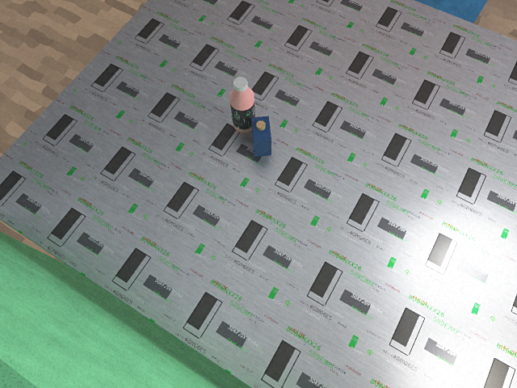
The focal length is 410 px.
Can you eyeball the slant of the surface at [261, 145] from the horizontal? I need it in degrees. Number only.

90

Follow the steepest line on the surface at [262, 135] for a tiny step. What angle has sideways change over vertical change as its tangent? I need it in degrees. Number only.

89

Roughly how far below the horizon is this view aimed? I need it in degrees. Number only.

67

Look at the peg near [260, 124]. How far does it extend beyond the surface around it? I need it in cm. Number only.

0.9

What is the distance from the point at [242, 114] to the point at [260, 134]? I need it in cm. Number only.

6.6

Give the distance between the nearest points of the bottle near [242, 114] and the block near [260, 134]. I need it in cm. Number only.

1.1

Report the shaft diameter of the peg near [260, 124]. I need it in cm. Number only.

2.1

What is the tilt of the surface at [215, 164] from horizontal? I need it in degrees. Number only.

0

